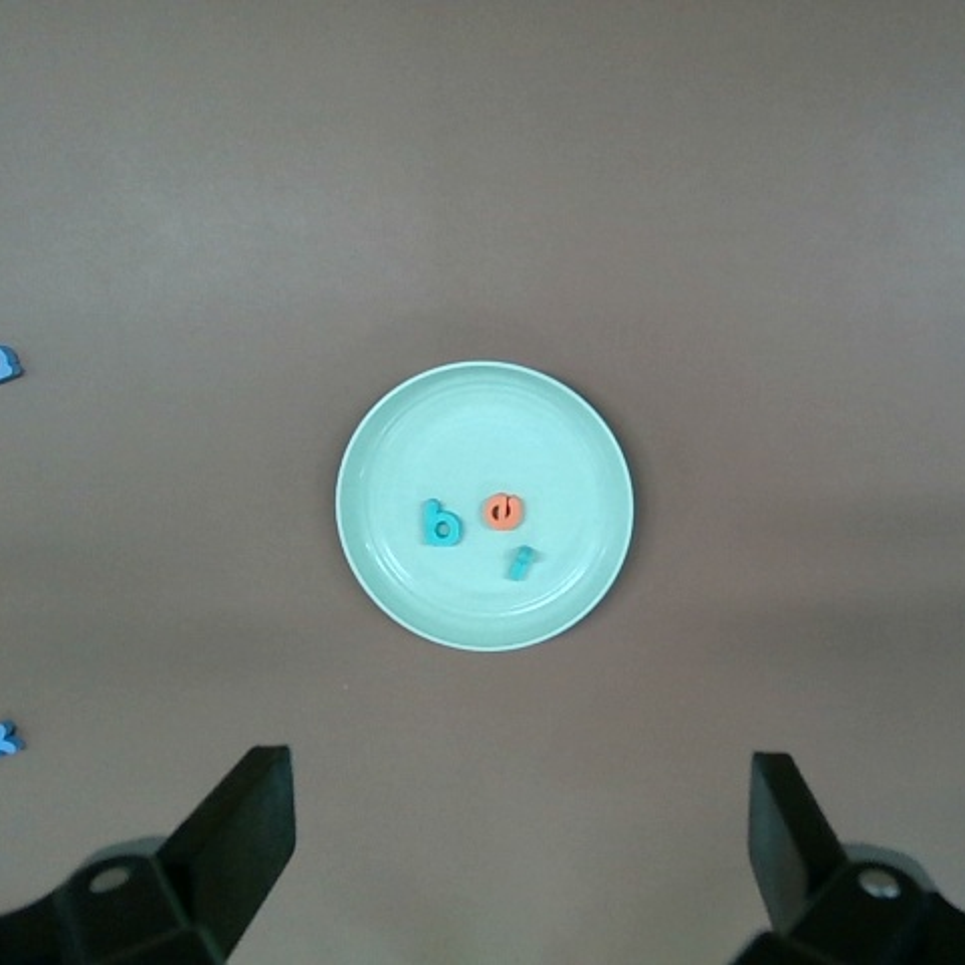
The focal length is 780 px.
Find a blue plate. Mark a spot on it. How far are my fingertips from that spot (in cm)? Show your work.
Where the fingertips would meet: at (528, 768), depth ≈ 16.4 cm
Blue plate: at (465, 433), depth ≈ 52.6 cm
Forward = object depth - fingertip depth = 52.6 - 16.4 = 36.2 cm
Right of the fingertips ≈ -6.7 cm
Down from the fingertips ≈ -9.5 cm
Distance = √(forward² + right² + down²) = √(36.2² + (-6.7)² + (-9.5)²) = 38.0 cm
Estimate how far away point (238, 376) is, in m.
0.530
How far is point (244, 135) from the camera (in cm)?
50.1
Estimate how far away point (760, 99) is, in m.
0.492
